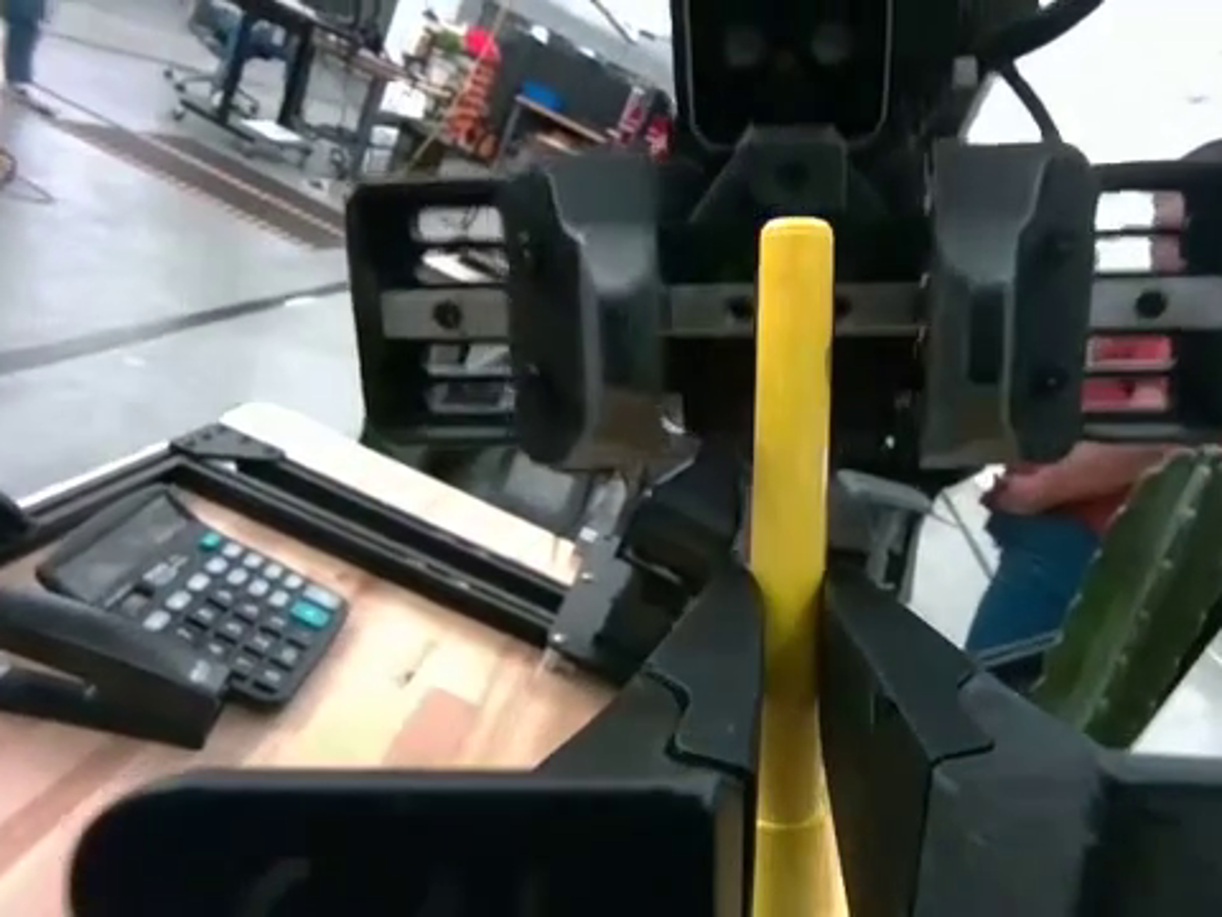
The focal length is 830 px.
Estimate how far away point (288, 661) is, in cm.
48.7
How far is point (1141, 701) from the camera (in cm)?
49.8
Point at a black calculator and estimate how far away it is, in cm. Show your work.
Pixel: (143, 564)
Edge pixels: (85, 523), (313, 667)
Size in pixels = sqrt((313 - 85)^2 + (667 - 523)^2) = 270 px
Physical size: about 15.1 cm
Depth = focal length * physical size / size in pixels = 830 * 15.1 / 270 = 46.4 cm
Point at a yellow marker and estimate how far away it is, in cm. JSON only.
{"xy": [795, 253], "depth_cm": 9.8}
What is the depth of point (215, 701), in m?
0.42
